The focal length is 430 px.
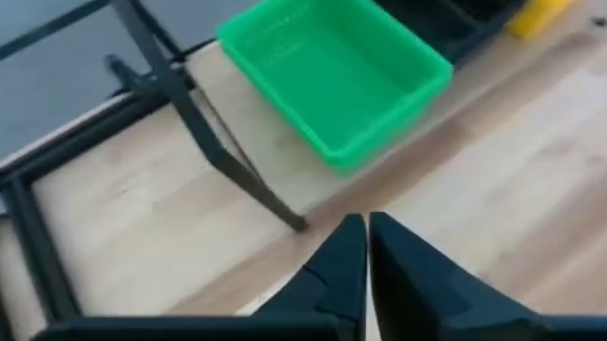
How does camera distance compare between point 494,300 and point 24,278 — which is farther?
point 24,278

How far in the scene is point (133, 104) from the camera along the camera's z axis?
1.468 ft

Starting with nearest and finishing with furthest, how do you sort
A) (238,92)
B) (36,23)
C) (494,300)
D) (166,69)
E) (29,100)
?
(494,300) < (166,69) < (238,92) < (29,100) < (36,23)

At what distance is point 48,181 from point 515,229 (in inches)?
17.66

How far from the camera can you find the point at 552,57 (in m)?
0.432

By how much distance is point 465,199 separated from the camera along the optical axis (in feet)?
1.244

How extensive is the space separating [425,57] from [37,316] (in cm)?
38.6

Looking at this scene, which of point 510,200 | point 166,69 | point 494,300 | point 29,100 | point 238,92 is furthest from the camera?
point 29,100

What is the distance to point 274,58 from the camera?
399mm

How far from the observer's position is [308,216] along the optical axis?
0.391 m

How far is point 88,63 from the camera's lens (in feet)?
5.594

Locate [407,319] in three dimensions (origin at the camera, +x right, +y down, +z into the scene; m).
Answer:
(0.017, 0.025, 0.071)

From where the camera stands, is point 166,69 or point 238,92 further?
point 238,92

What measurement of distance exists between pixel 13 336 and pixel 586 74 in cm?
58.7

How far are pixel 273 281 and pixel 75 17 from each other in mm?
1892

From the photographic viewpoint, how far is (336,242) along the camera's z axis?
8.6cm

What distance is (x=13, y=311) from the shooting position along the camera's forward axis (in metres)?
0.382

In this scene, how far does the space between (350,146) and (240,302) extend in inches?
6.91

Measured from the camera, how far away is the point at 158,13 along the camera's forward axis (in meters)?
1.775

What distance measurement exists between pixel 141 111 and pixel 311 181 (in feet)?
0.692

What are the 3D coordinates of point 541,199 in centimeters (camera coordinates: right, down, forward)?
(21.3, 2.6, 37.0)

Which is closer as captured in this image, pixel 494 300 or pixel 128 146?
pixel 494 300

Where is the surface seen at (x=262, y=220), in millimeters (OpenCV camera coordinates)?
(-37, 45, 394)
